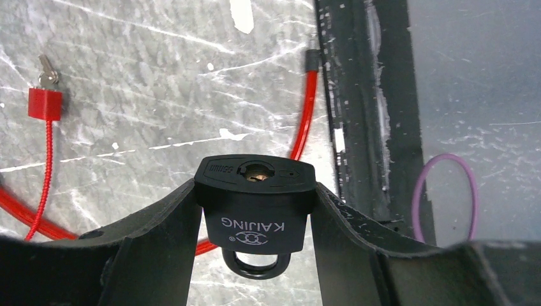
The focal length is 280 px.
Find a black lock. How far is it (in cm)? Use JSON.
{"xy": [254, 188], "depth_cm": 12.1}
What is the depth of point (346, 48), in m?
0.343
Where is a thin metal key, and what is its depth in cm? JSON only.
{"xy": [50, 74], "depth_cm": 29.5}
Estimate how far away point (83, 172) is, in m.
0.312
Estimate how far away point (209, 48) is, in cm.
32.2
